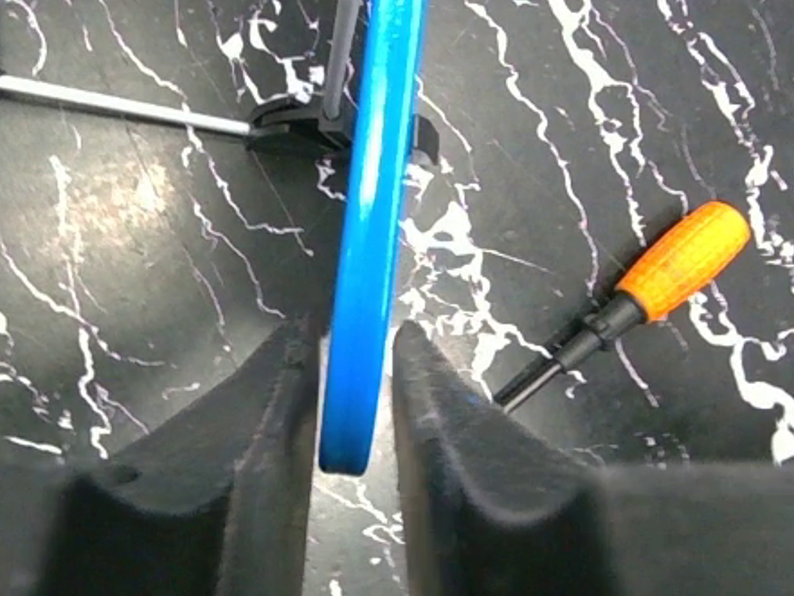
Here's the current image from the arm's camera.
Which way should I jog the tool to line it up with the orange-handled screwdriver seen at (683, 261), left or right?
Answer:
right
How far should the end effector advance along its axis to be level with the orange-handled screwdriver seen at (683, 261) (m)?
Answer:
0.119
